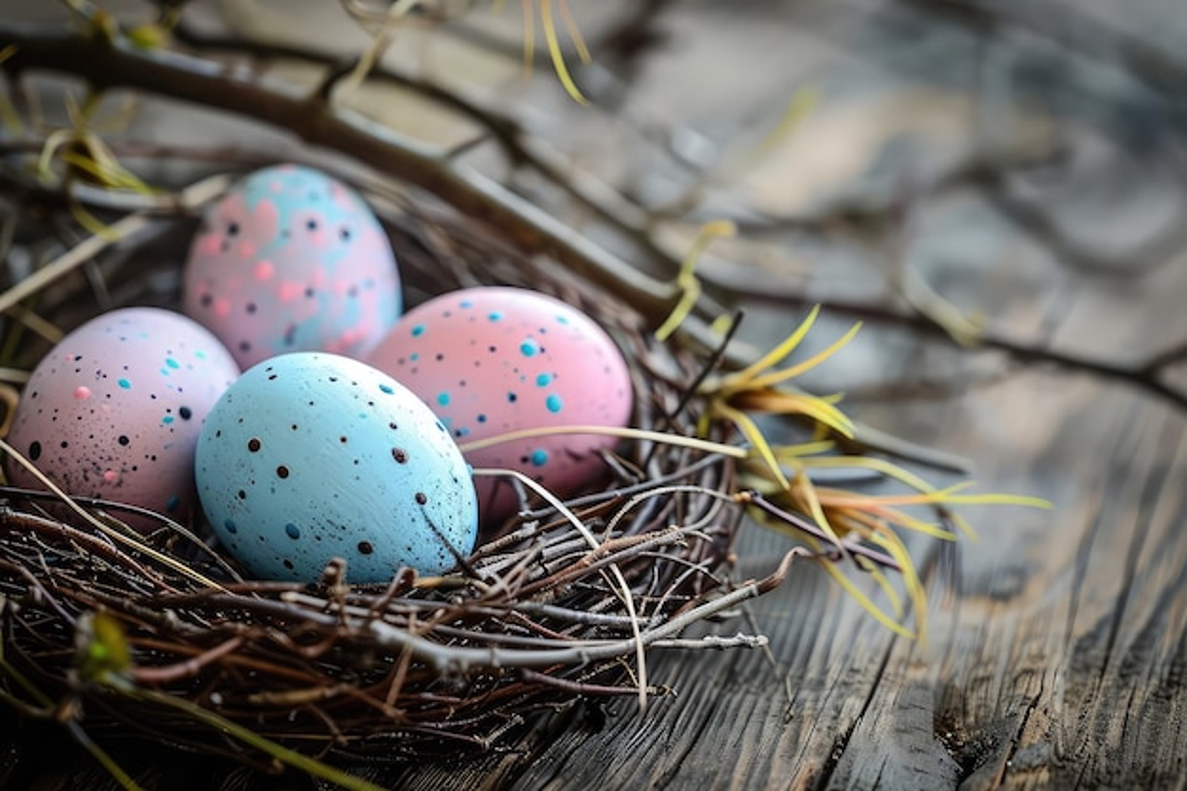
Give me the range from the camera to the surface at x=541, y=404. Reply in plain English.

The camera sees the surface at x=541, y=404 at a depth of 39.3 centimeters.

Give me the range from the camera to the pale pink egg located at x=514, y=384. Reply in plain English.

The camera sees the pale pink egg located at x=514, y=384 at a depth of 39.4 centimeters.

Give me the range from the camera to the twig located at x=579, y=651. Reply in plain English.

The camera sees the twig located at x=579, y=651 at a depth of 32.8 centimeters.

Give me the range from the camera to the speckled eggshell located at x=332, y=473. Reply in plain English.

The camera sees the speckled eggshell located at x=332, y=473 at a depth of 35.4 centimeters.

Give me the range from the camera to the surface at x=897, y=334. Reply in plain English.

The camera sees the surface at x=897, y=334 at a depth of 52.5 centimeters.

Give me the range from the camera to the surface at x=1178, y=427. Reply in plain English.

The camera sees the surface at x=1178, y=427 at a depth of 48.0 centimeters.

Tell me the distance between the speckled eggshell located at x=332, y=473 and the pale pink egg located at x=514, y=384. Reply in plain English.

The distance from the speckled eggshell located at x=332, y=473 to the pale pink egg located at x=514, y=384 is 5.3 centimeters.

